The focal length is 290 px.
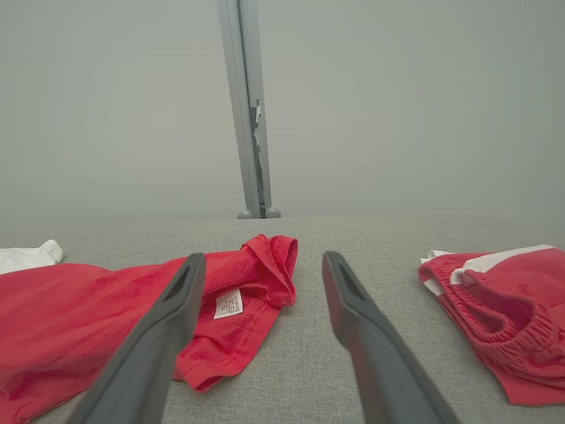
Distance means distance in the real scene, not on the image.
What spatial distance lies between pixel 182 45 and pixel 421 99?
50.5cm

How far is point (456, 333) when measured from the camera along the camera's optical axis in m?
0.239

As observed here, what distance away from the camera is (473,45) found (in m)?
0.593

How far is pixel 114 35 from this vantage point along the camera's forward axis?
0.588m

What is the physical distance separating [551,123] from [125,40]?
90.6 centimetres

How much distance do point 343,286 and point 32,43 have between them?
2.764 feet

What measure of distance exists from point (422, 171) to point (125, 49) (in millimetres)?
704

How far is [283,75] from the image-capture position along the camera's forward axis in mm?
629

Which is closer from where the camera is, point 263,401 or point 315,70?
point 263,401

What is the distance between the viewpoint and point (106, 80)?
0.625 meters

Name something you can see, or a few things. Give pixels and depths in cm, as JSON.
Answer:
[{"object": "garment", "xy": [31, 312], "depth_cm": 21.9}]

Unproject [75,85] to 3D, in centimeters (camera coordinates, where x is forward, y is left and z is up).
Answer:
(62.8, 46.4, 28.6)

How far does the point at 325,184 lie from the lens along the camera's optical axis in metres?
0.735

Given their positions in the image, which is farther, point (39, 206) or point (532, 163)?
point (39, 206)

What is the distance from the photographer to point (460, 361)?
0.708 ft

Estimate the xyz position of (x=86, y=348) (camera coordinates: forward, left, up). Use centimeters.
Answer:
(18.7, 14.0, -9.7)

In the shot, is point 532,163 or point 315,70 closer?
point 315,70

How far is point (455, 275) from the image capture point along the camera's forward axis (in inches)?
10.00
